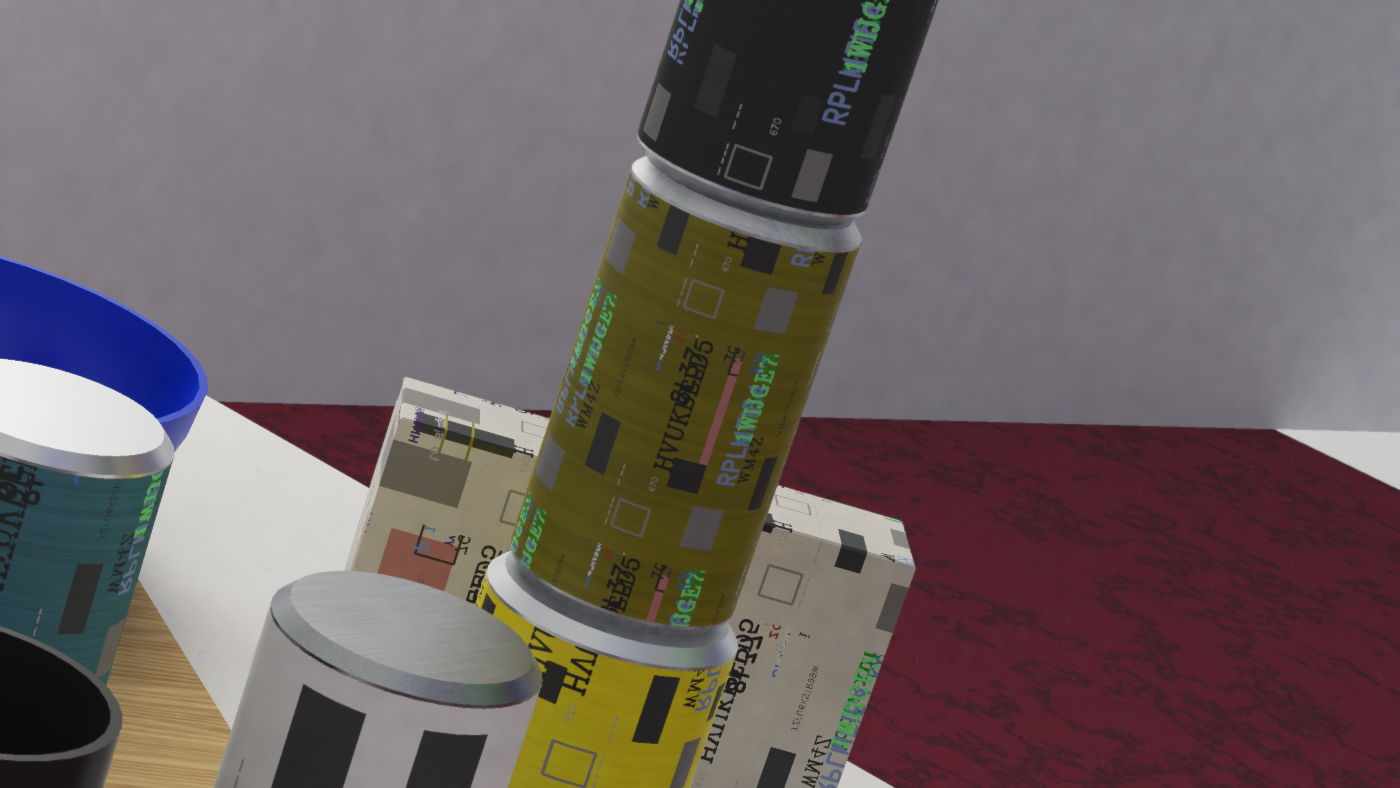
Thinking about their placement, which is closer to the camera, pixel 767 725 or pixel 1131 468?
pixel 767 725

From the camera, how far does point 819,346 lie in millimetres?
1032

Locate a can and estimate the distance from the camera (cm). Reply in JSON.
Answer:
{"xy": [678, 407], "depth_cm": 101.7}

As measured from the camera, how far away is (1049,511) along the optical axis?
4973 millimetres

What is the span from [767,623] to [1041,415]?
4186 millimetres

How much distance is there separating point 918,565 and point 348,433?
0.72 metres

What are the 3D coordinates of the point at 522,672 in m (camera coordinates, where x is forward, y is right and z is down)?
(0.984, -0.046, 0.072)

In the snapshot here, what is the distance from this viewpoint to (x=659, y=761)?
1046 mm

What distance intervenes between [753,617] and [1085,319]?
4.17 m

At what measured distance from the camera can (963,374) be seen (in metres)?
5.21

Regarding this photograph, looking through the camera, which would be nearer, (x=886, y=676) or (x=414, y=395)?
(x=414, y=395)

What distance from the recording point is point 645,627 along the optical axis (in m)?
1.04

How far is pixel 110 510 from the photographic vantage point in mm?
1034

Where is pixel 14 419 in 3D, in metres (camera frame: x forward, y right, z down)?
(1.034, -0.187, 0.007)

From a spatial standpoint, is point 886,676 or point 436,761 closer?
point 436,761

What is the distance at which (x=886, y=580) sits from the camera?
3.962 feet

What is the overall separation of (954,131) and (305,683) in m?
4.07

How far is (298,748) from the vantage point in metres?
0.97
